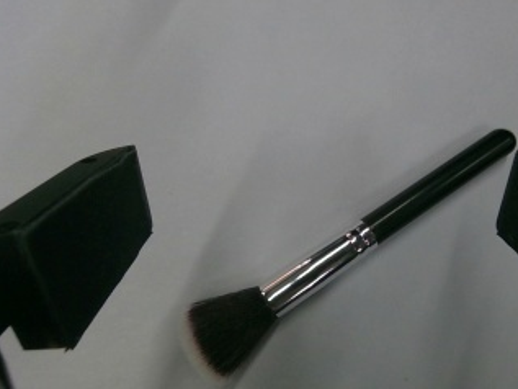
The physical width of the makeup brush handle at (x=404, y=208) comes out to 10 millimetres.
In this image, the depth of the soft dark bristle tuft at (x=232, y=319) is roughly 121 millimetres.
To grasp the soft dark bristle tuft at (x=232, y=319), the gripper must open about 26 millimetres.
